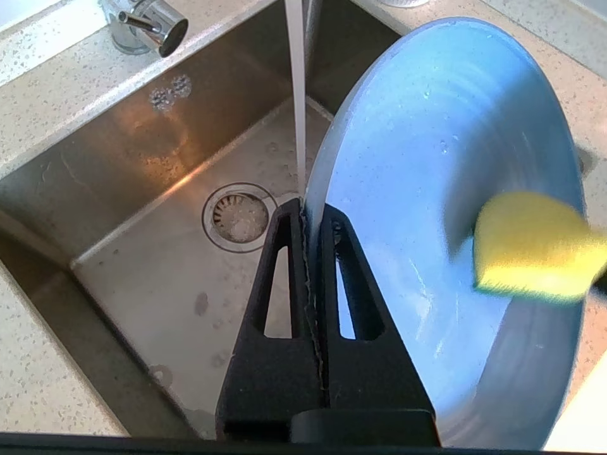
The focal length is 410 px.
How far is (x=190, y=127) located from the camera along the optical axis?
564 millimetres

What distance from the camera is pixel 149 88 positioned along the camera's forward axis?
461 mm

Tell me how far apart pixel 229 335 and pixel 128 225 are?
0.22 m

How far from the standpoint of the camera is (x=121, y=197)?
551mm

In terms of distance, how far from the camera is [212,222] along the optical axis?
616 mm

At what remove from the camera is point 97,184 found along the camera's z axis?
0.50 m

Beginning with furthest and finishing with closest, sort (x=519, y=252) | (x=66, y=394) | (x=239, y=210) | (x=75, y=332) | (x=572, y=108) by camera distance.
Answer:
1. (x=239, y=210)
2. (x=572, y=108)
3. (x=75, y=332)
4. (x=66, y=394)
5. (x=519, y=252)

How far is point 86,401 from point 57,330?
3.09 inches

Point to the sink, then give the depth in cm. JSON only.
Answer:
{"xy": [124, 208], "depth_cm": 57.3}

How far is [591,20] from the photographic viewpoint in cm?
50.2

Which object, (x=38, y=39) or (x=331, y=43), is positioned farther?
(x=331, y=43)

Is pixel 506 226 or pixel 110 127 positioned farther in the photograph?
pixel 110 127

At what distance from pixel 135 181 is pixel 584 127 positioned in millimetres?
547

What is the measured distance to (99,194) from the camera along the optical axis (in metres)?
0.51

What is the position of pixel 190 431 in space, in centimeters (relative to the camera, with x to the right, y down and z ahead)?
(-13.8, 24.7, 48.5)

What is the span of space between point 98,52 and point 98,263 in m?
0.29

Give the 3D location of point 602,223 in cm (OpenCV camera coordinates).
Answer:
(29.4, -0.4, 43.4)

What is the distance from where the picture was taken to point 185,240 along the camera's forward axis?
23.60 inches
